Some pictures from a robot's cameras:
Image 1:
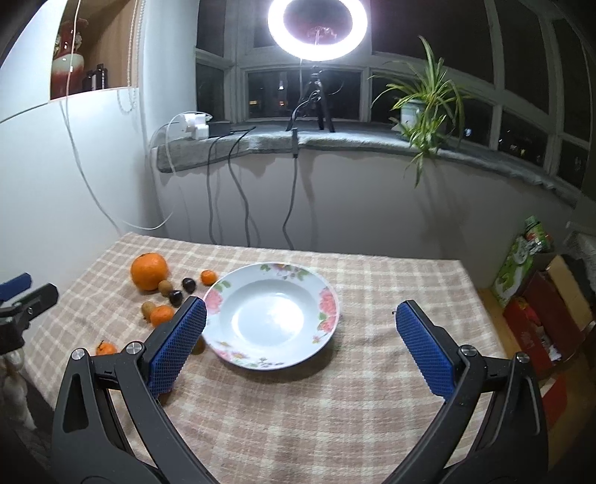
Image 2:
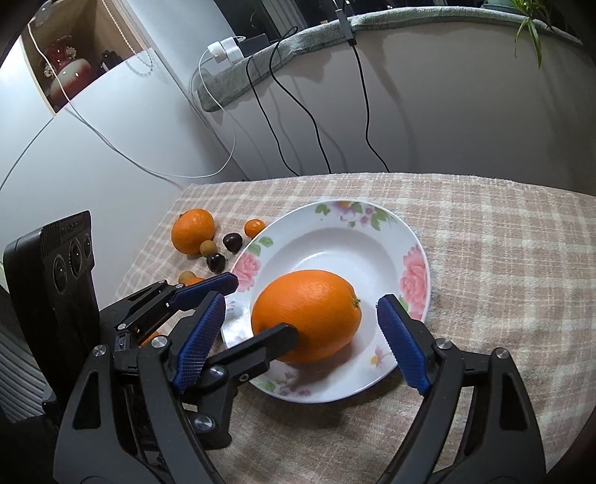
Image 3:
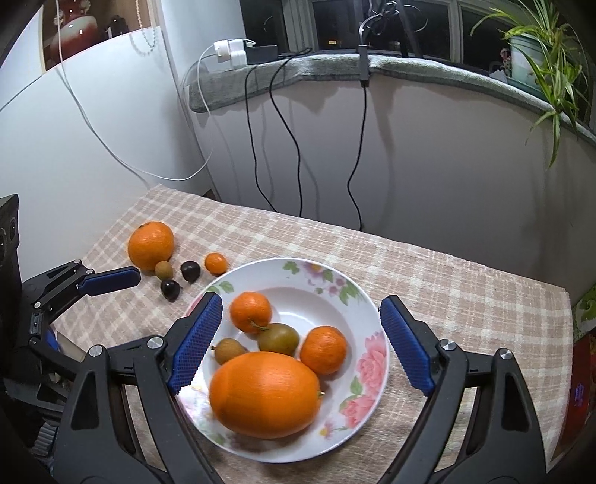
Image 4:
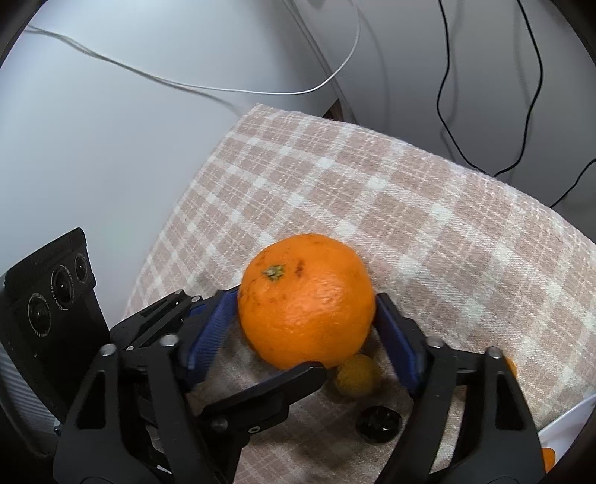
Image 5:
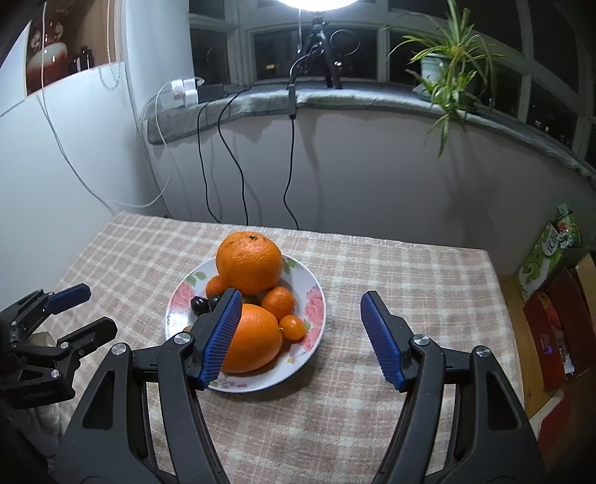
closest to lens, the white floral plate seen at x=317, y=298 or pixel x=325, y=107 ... The white floral plate seen at x=317, y=298.
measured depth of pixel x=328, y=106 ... 38 centimetres.
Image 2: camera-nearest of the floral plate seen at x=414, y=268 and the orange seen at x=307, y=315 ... The orange.
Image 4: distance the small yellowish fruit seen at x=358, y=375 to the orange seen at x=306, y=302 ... 5 centimetres.
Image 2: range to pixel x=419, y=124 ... 34 centimetres.
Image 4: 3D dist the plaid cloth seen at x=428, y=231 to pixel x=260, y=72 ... 30 centimetres.
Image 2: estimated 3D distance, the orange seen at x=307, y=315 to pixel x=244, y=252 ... 13 centimetres.
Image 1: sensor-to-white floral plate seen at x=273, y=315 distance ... 30 centimetres.
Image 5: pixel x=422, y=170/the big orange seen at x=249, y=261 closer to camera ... The big orange seen at x=249, y=261.
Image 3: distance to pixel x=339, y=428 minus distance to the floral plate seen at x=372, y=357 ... -3 centimetres.
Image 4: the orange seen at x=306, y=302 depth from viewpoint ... 9 centimetres.
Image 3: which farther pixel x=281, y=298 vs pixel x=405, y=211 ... Pixel x=405, y=211.
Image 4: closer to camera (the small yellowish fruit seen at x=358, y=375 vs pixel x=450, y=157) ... The small yellowish fruit seen at x=358, y=375.
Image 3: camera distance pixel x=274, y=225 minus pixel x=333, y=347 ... 16 centimetres.
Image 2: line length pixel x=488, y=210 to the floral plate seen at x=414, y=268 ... 12 centimetres.
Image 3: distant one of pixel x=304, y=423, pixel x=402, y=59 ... Pixel x=402, y=59.
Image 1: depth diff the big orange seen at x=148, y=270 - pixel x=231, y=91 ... -73 centimetres.
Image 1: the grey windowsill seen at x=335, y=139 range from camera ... 48 centimetres.
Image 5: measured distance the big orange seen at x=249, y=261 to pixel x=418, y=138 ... 39 centimetres.
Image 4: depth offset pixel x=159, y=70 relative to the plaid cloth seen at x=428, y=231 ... 5 centimetres.
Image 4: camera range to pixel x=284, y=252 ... 11 centimetres.
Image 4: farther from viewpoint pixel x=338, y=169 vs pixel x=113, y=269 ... Pixel x=113, y=269.
